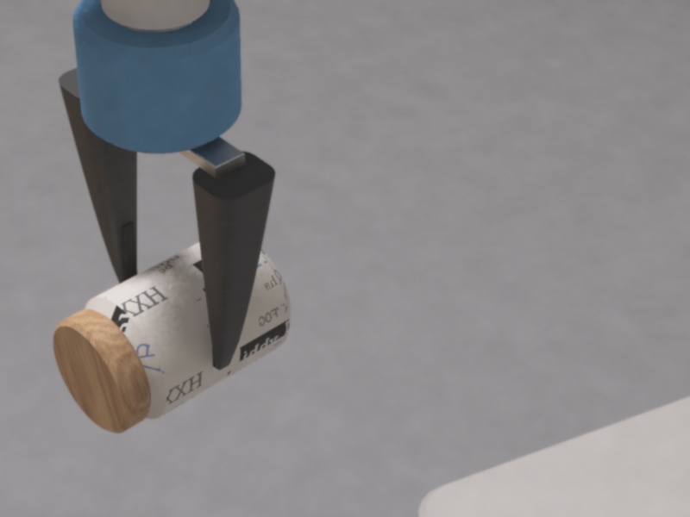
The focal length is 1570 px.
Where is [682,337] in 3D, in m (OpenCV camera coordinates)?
(0.500, 0.117, 2.320)

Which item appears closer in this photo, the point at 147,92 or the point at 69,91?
the point at 147,92

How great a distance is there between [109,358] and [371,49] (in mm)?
2284

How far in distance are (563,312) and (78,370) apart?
1.712m

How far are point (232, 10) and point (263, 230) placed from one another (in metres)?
0.090

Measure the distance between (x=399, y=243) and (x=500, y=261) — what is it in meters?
0.160

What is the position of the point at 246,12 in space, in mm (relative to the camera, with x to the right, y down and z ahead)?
(-188, -469, 2982)

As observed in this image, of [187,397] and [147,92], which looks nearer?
[147,92]

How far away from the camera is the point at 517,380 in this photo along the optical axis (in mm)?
2221

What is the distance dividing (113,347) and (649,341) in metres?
1.728

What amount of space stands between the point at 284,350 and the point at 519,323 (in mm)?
357

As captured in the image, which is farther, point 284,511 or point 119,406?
point 284,511

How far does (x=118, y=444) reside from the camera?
2.071 meters

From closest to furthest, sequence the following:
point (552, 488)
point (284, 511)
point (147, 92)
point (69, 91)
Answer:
point (147, 92) → point (69, 91) → point (552, 488) → point (284, 511)

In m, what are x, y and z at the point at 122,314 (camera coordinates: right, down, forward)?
(-0.097, 0.025, 0.680)

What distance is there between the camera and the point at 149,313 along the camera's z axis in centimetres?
68.2

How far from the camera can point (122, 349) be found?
67.2cm

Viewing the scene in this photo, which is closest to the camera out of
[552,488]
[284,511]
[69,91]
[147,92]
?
[147,92]

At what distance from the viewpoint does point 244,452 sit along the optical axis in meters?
2.074

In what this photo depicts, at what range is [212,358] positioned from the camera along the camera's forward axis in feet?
2.276

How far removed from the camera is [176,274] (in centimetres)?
70.0

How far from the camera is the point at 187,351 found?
685mm

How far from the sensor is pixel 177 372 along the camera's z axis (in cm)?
68.4
